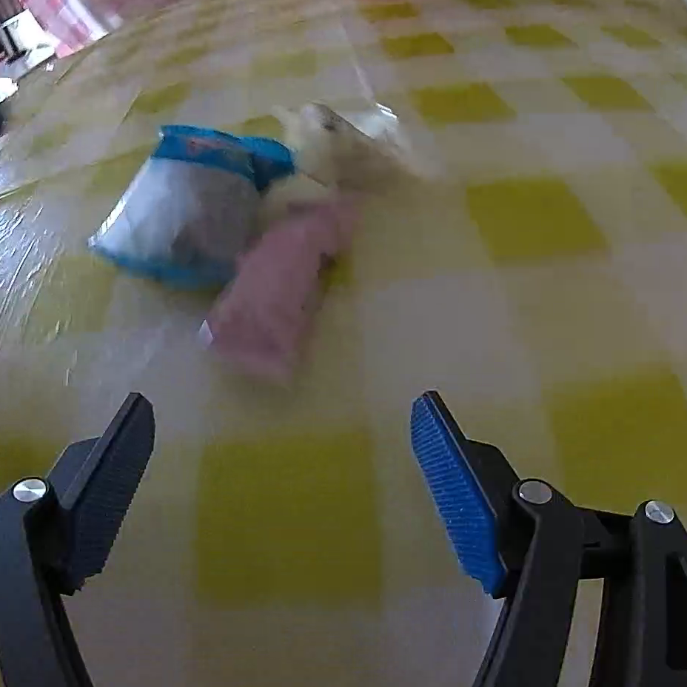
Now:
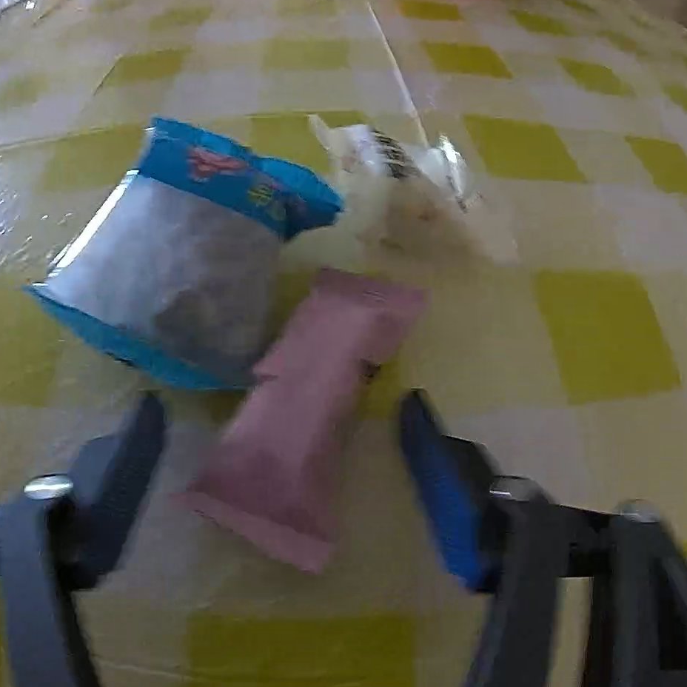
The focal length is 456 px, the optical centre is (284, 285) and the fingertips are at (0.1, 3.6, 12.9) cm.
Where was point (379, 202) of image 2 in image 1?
[322, 150]
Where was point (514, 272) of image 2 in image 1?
[445, 190]
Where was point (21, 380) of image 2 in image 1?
[83, 317]
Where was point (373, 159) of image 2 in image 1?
[315, 122]
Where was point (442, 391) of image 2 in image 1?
[386, 275]
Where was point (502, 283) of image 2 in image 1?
[436, 200]
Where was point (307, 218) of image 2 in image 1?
[272, 169]
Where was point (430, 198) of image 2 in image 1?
[360, 141]
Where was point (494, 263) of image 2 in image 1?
[426, 184]
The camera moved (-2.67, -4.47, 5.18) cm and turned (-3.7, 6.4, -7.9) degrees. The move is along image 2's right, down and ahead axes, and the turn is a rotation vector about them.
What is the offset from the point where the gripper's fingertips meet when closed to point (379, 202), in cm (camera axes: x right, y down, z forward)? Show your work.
Match in image 1: (322, 150)
Lens distortion: small
Without the rotation = (322, 150) rotated by (3.7, -6.4, 7.9) degrees = (292, 121)
Disparity in x = 292 − 379 = -87 px
Pixels from centre = 292 − 284 = 8 px
Depth = (focal length × move right − pixels from centre × move ahead) ÷ disparity = (456 × (-2.67) − 8 × 5.18) ÷ (-87) = (-1217.52 − 41.44) ÷ (-87) = -1258.96 ÷ (-87) = 14.5 cm
Right of the camera = (x − centre x) × depth ÷ focal length = (379 − 284) × 14.5 ÷ 456 = 3.0 cm
Down from the camera = (y − centre y) × depth ÷ focal length = (202 − 285) × 14.5 ÷ 456 = -2.6 cm
Offset = (right, down, depth) − fingertips = (3.0, -2.6, 14.5) − (0.1, 3.6, 12.9) = (2.9, -6.2, 1.6) cm
Is that point where the fingertips would close? no
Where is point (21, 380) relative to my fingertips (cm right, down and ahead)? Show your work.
Match in image 1: (83, 317)
Lens distortion: too large to triangulate
Depth ≈ 13.9 cm
Right of the camera ≈ -9.3 cm
Down from the camera ≈ 3.4 cm
Offset = (right, down, depth) − fingertips = (-9.3, 3.4, 13.9) − (0.1, 3.6, 12.9) = (-9.4, -0.2, 1.0) cm
Is that point where the fingertips would close? no
